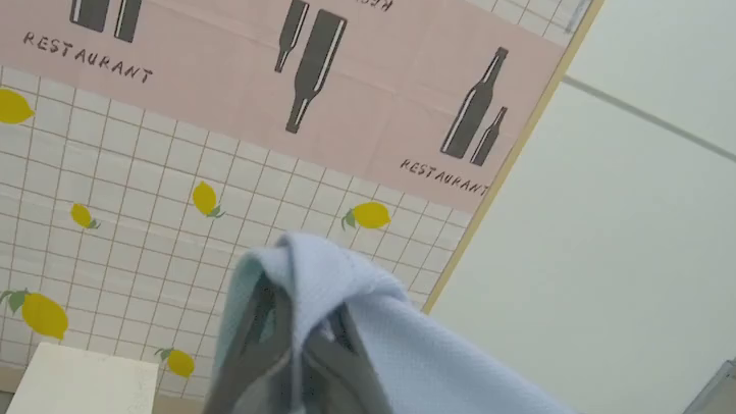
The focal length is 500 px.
[request] Need depth of pixel [51, 192] from the camera. Give it in cm. Format: JSON
[reply] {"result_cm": 67.0}
[request] the depth at pixel [432, 121] (cm)? Format: JSON
[reply] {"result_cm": 79.9}
[request] How far are pixel [407, 121] and pixel [51, 192] from each other (cm)? Format: JSON
[reply] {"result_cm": 53.5}
[request] Estimate how far from the lens pixel [32, 385] is. Give it in cm. Format: JSON
[reply] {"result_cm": 67.6}
